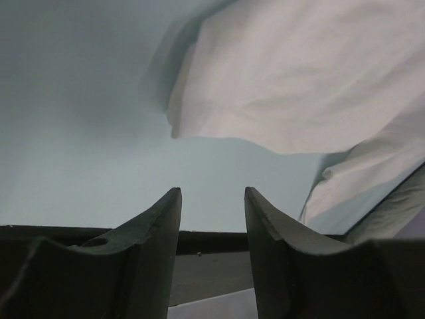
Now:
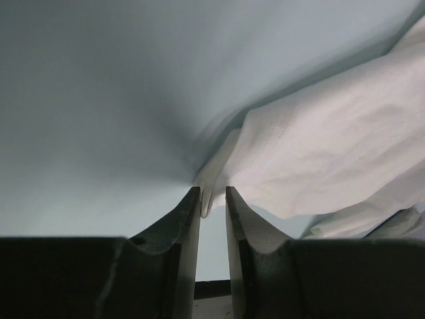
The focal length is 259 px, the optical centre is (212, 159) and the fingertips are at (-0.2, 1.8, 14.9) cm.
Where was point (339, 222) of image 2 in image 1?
[350, 162]
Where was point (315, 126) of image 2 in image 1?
[280, 28]
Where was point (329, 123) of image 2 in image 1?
[297, 24]
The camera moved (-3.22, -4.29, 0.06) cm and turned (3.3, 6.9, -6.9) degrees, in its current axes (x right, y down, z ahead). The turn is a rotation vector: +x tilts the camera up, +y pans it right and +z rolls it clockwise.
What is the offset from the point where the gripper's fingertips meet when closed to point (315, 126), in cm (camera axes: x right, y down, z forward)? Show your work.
In image 1: (280, 28)
Lens distortion: small
With the camera's turn undone = (280, 28) rotated by (-3.3, -6.9, 6.9) degrees = (260, 56)
Shift in y = 56 - 126 = -70 px
Pixels from centre = 56 - 159 = -103 px
Depth = (focal length × move down - pixels from centre × move ahead) / shift = (259 × (-4.29) - (-103) × 0.06) / (-70) = (-1111.11 - (-6.18)) / (-70) = -1104.93 / (-70) = 15.8 cm
Right of the camera = (x - centre x) × depth / focal length = (315 - 212) × 15.8 / 259 = 6.3 cm
Down from the camera = (y - centre y) × depth / focal length = (126 - 159) × 15.8 / 259 = -2.0 cm
Offset = (right, down, depth) - fingertips = (6.3, -2.0, 15.8) - (-0.2, 1.8, 14.9) = (6.5, -3.8, 0.9) cm
Would closing now pinch that exact spot? no
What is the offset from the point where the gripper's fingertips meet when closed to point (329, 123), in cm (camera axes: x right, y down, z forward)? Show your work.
In image 1: (297, 24)
Lens distortion: small
With the camera's turn undone = (297, 24) rotated by (-3.3, -6.9, 6.9) degrees = (276, 55)
Shift in y = 55 - 123 = -68 px
Pixels from centre = 55 - 159 = -104 px
Depth = (focal length × move down - pixels from centre × move ahead) / shift = (259 × (-4.29) - (-104) × 0.06) / (-68) = (-1111.11 - (-6.24)) / (-68) = -1104.87 / (-68) = 16.2 cm
Right of the camera = (x - centre x) × depth / focal length = (329 - 212) × 16.2 / 259 = 7.3 cm
Down from the camera = (y - centre y) × depth / focal length = (123 - 159) × 16.2 / 259 = -2.3 cm
Offset = (right, down, depth) - fingertips = (7.3, -2.3, 16.2) - (-0.2, 1.8, 14.9) = (7.5, -4.1, 1.3) cm
Would closing now pinch that exact spot? no
